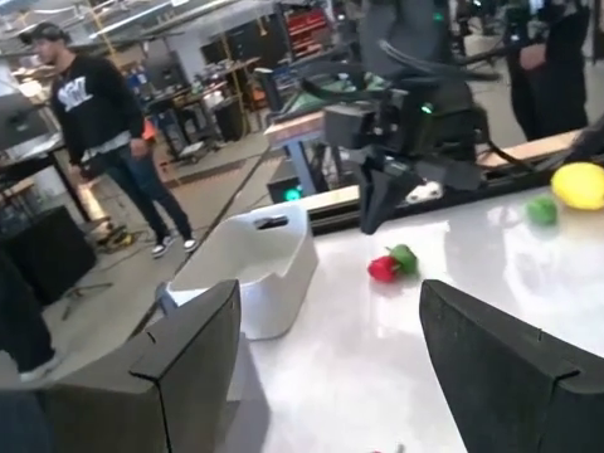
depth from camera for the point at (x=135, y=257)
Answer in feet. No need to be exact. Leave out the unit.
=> 11
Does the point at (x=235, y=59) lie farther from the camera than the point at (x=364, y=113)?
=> yes
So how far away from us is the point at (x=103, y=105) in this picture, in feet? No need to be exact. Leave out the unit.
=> 8
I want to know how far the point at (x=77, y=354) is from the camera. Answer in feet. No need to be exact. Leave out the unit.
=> 7
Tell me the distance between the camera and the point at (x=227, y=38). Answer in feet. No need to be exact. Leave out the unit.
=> 15
